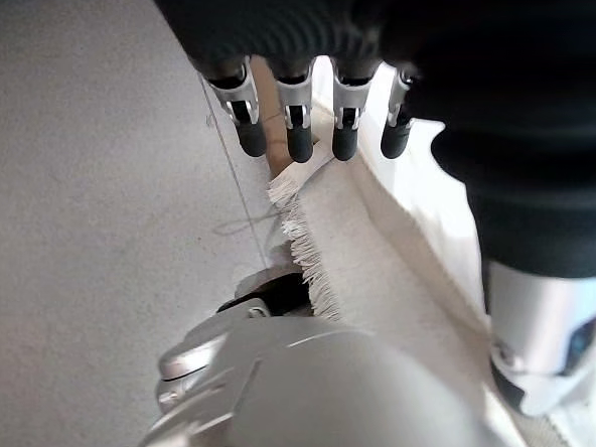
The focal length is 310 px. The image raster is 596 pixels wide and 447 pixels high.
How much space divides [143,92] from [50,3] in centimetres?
32.2

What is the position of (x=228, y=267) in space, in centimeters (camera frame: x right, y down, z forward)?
(-15.5, 9.8, 69.9)

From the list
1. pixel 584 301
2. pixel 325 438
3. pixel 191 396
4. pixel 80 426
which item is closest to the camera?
pixel 584 301

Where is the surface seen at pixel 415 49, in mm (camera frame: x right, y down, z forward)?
(21, -31, 58)

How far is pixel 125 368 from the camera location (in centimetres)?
66.6

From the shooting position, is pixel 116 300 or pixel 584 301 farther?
pixel 116 300

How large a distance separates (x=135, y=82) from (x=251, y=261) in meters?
0.49

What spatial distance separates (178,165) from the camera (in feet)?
2.40

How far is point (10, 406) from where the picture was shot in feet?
2.16

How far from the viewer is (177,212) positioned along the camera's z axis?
71.6 centimetres

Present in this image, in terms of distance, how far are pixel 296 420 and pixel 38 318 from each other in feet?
2.59

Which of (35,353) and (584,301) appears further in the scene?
(35,353)

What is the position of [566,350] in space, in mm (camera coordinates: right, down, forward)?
(66, 32, 75)

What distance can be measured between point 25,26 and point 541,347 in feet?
3.63

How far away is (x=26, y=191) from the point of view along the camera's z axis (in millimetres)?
723

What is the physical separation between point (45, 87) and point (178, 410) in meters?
0.89

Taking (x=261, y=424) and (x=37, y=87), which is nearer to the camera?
(x=261, y=424)

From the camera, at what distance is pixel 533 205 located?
0.185ft

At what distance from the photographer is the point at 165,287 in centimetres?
69.3

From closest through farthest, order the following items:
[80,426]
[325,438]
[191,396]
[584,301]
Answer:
[584,301]
[325,438]
[191,396]
[80,426]

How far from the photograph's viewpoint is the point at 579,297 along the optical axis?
0.07 m

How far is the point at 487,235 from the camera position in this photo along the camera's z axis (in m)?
0.07

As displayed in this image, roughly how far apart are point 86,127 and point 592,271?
0.90 meters
